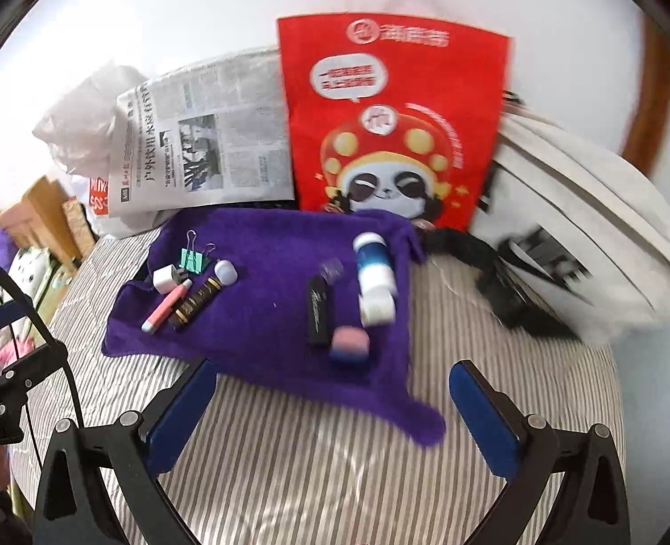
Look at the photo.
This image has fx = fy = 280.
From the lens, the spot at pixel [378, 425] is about 207 millimetres away.
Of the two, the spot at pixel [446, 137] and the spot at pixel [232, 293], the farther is the spot at pixel [232, 293].
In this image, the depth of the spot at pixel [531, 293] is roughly 267 millimetres.
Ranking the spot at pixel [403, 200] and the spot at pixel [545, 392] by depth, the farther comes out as the spot at pixel [403, 200].
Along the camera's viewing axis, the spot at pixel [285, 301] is 293 millimetres out.
